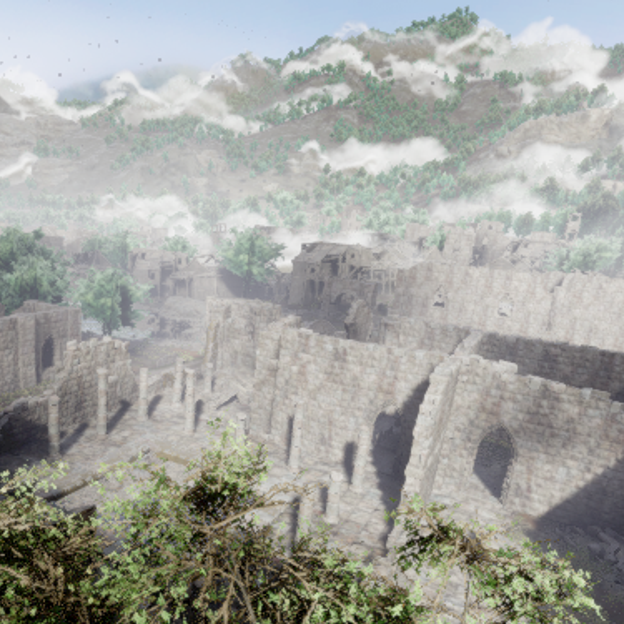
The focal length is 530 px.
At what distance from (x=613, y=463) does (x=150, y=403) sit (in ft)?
85.4

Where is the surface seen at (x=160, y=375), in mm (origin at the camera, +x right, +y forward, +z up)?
(-11011, 37207, -4631)

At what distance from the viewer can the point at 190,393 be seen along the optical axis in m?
29.8

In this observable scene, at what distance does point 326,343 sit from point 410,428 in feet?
20.4

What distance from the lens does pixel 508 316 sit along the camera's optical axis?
79.1 m

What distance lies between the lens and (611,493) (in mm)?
24843

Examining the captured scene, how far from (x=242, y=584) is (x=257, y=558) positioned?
539 mm

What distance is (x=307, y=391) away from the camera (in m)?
30.1

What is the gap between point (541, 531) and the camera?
2479 centimetres

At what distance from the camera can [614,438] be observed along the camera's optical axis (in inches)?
966

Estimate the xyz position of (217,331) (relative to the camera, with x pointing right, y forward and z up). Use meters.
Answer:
(-7.84, 42.79, -1.72)

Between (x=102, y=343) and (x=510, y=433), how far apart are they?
898 inches

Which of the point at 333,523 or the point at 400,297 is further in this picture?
the point at 400,297

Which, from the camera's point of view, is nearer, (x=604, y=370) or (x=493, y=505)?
(x=493, y=505)

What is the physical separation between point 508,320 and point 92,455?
58893 millimetres

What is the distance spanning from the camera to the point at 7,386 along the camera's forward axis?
1508 inches

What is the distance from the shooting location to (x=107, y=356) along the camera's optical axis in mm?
31534

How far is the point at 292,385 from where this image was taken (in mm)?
30444

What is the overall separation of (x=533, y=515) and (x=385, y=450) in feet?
28.1

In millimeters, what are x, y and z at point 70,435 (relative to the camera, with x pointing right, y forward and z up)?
(-13692, 28242, -7002)

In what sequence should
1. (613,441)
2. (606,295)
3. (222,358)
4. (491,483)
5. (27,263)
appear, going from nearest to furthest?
(613,441), (491,483), (222,358), (27,263), (606,295)

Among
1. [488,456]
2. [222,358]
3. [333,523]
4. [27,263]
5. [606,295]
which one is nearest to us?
[333,523]

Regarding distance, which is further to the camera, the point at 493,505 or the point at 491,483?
the point at 491,483
